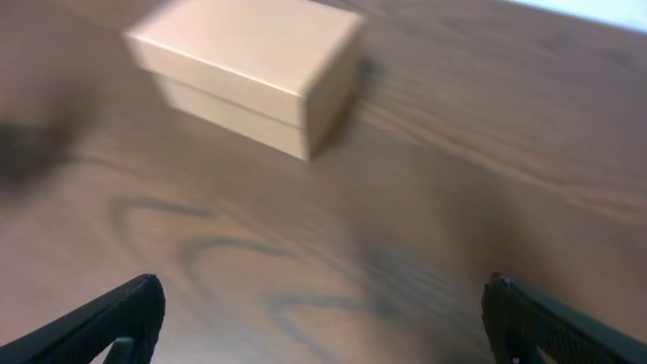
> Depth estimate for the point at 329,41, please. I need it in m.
The camera is 0.309 m from the point at 329,41.
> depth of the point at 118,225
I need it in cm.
Roughly 32.7 cm.
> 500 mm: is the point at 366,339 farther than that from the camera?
no
